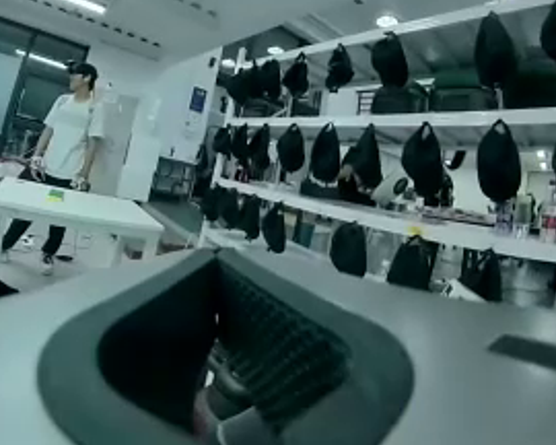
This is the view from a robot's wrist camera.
> closer to camera: pixel column 192, row 137 or pixel column 270, row 242?
pixel column 270, row 242
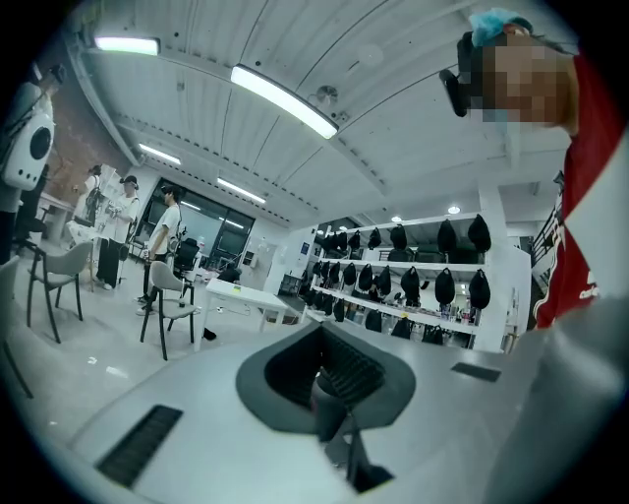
> closer to camera: pixel column 396, row 167 or pixel column 201, row 345?
pixel column 201, row 345
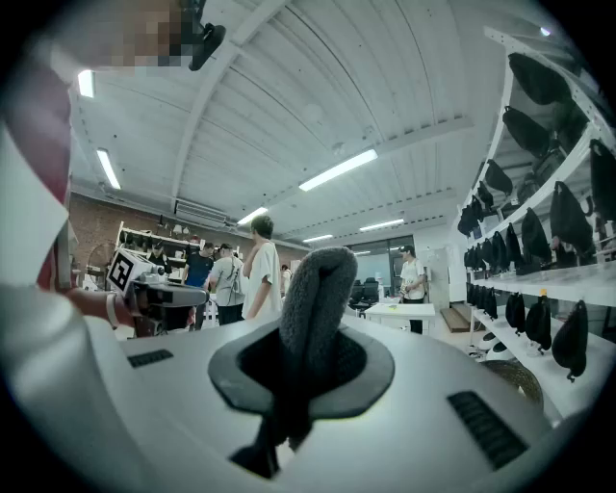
> closer to camera: pixel column 205, row 229 or pixel column 192, row 173?
pixel column 192, row 173
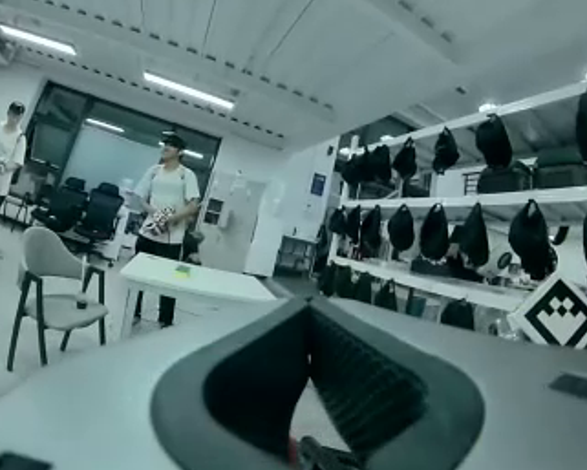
> closer to camera: pixel column 405, row 158 or pixel column 251, row 235?
pixel column 405, row 158
